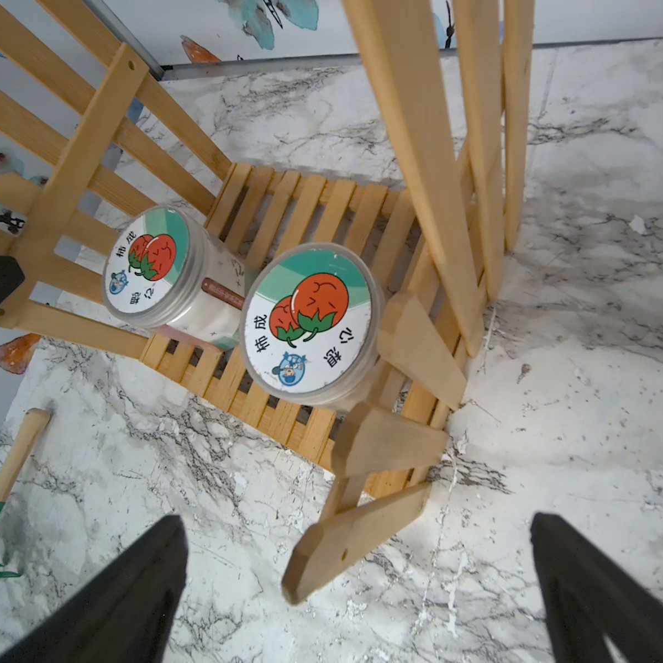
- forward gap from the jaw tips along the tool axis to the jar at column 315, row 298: 12.1 cm
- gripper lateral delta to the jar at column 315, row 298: left by 2.0 cm
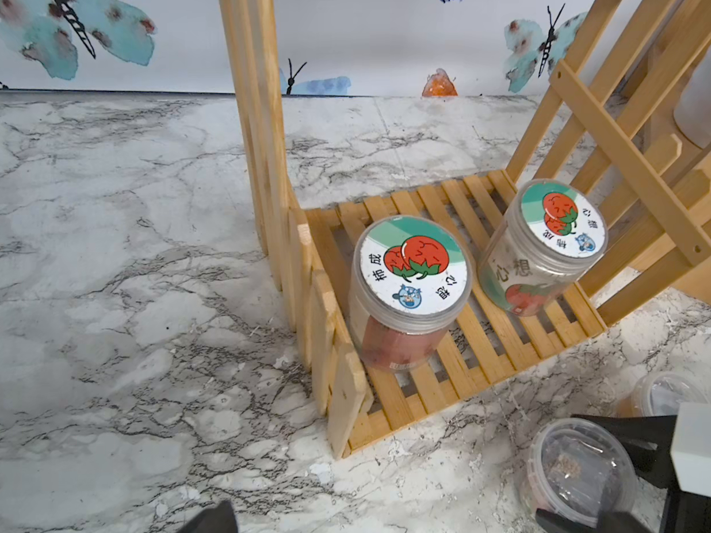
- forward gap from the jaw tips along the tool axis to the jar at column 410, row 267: 18.2 cm
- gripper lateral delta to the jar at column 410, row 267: left by 0.2 cm
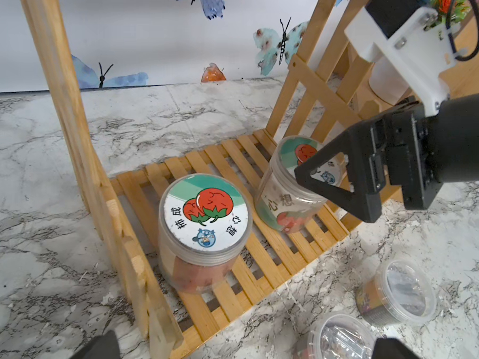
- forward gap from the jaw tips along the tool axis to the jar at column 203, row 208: 14.7 cm
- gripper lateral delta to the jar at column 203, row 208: left by 3.5 cm
